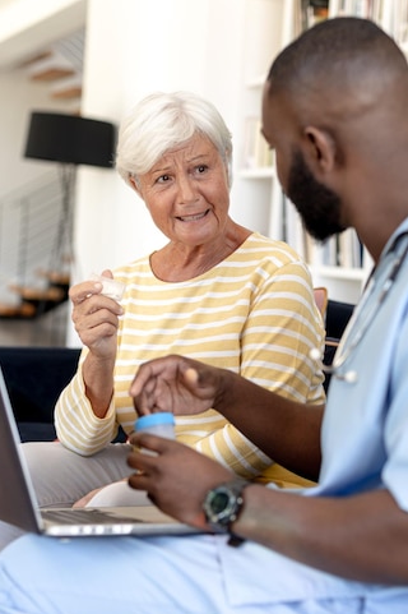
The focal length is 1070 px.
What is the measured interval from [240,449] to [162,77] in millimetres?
4088

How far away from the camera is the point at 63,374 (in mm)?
3308

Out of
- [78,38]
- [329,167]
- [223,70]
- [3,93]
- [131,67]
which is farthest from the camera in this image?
[3,93]

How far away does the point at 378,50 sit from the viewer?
47.1 inches

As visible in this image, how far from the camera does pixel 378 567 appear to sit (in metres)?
1.08

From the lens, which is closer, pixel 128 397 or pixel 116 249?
pixel 128 397

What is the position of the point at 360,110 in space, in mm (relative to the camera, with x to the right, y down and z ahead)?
(172, -217, 1179)

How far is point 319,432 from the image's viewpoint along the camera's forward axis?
1591 mm

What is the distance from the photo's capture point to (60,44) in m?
10.9

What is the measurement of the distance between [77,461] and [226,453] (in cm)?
42

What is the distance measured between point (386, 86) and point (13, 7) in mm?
8635

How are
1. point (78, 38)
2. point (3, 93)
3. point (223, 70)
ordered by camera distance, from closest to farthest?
point (223, 70), point (78, 38), point (3, 93)

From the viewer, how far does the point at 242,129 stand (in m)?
5.04

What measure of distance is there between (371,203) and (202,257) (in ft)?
2.96

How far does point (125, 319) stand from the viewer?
6.96 feet

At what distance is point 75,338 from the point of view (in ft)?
21.8

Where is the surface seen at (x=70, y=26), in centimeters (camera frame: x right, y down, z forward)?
(-106, -223, 857)

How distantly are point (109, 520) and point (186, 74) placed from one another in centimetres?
413

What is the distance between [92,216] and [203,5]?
196cm

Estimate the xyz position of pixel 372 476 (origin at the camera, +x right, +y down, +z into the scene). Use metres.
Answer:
(0.19, 0.19, 1.21)

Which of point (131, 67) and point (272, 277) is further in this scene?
point (131, 67)

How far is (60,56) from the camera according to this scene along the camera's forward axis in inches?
469
